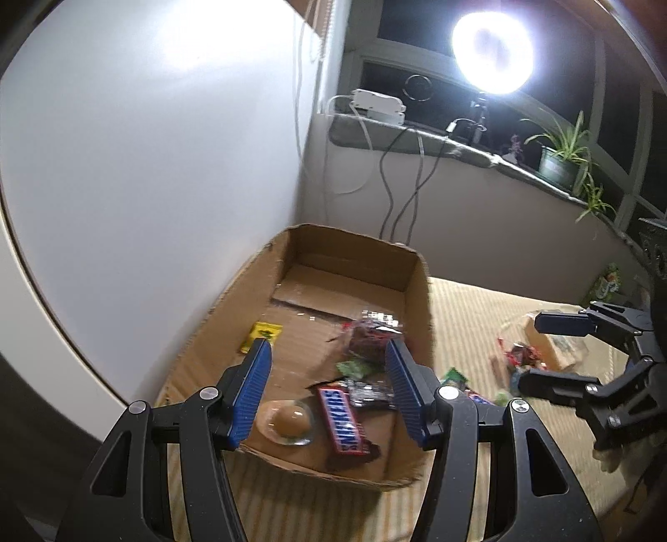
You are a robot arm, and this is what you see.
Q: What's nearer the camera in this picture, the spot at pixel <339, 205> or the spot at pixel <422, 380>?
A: the spot at pixel <422, 380>
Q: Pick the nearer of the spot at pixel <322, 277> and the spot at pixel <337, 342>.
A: the spot at pixel <337, 342>
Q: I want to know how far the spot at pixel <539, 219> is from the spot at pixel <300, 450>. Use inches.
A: 32 inches
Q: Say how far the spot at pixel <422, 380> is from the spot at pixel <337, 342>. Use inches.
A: 7 inches
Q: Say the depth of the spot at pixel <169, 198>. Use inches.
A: 7 inches
